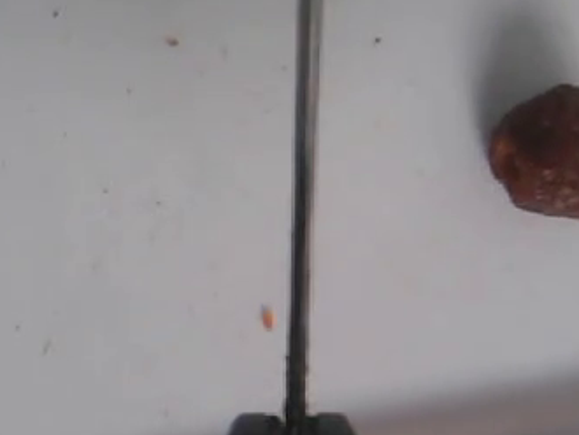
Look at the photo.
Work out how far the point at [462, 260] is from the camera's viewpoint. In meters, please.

0.200

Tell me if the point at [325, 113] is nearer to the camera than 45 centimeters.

Yes

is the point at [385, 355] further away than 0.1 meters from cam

Yes

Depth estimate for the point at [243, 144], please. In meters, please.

0.207

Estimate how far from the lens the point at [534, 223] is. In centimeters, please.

19.9

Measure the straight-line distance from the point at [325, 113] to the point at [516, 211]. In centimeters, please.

5.0

